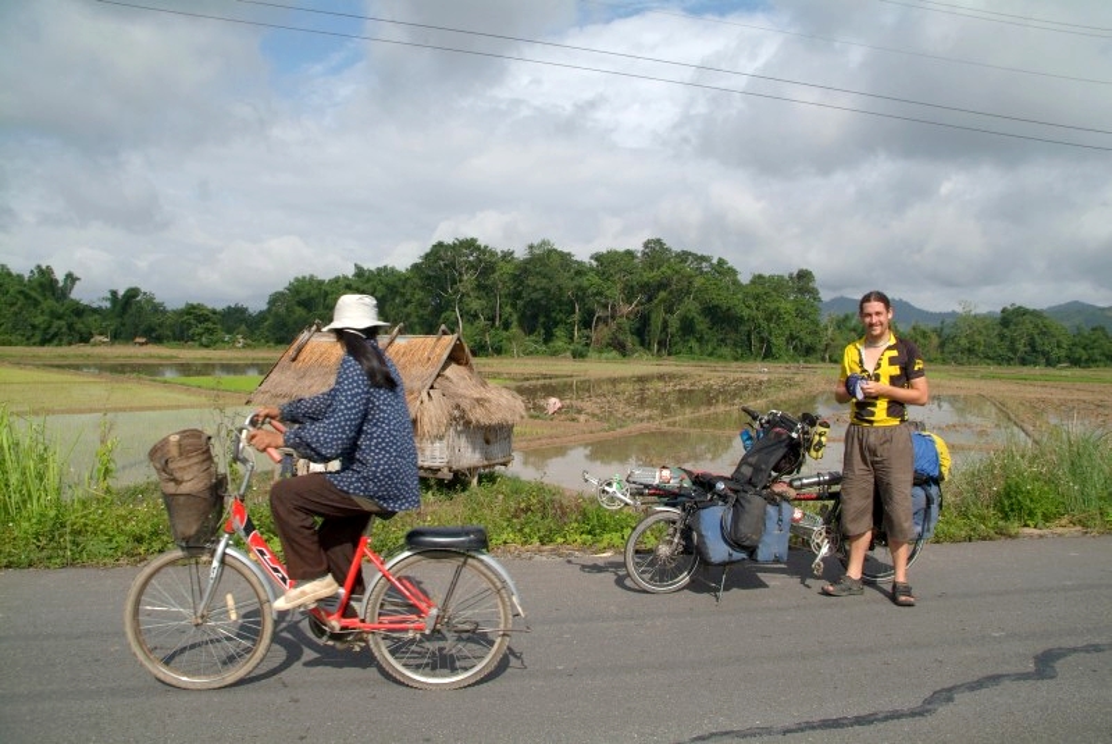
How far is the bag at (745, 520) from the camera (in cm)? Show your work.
Edge pixels: (745, 491), (745, 550)
Physical size ≈ 33.9 cm
Apparent size = 550 - 491 = 59 px
Focal length ≈ 830 px
Distance = focal length * physical size / apparent size = 830 * 33.9 / 59 = 476.9 cm
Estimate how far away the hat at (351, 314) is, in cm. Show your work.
Edge pixels: (324, 326), (389, 325)
Physical size ≈ 26.9 cm
Apparent size = sqrt((389 - 324)^2 + (326 - 325)^2) = 65 px
Distance = focal length * physical size / apparent size = 830 * 26.9 / 65 = 343.5 cm
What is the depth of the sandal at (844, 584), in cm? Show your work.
Edge pixels: (821, 589), (863, 585)
Physical size ≈ 26.2 cm
Apparent size = sqrt((863 - 821)^2 + (589 - 585)^2) = 42 px
Distance = focal length * physical size / apparent size = 830 * 26.2 / 42 = 517.8 cm
